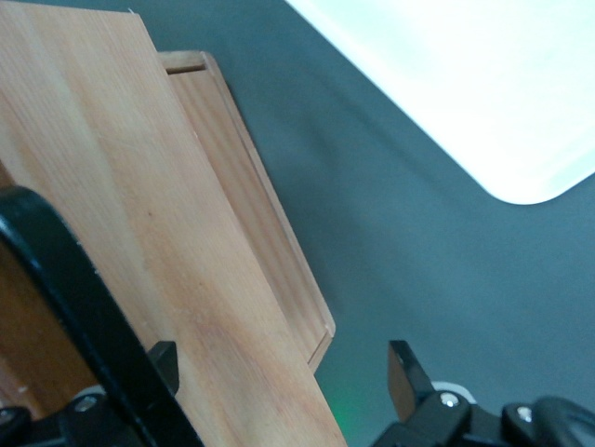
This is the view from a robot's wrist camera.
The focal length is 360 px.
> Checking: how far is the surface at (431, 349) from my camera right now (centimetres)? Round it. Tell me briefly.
In camera coordinates, the surface at (431, 349) has a depth of 39 centimetres.
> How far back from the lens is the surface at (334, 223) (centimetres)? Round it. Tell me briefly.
The estimated depth of the surface at (334, 223) from the camera is 38 centimetres.
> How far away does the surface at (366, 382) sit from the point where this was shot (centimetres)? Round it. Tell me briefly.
The camera sees the surface at (366, 382) at a depth of 46 centimetres.
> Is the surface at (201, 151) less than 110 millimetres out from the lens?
nope
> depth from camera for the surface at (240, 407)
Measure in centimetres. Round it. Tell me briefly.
The camera is separated from the surface at (240, 407) by 19 centimetres.
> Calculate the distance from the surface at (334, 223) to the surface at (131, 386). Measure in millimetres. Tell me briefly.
Going straight from the surface at (334, 223) to the surface at (131, 386) covers 296 millimetres.
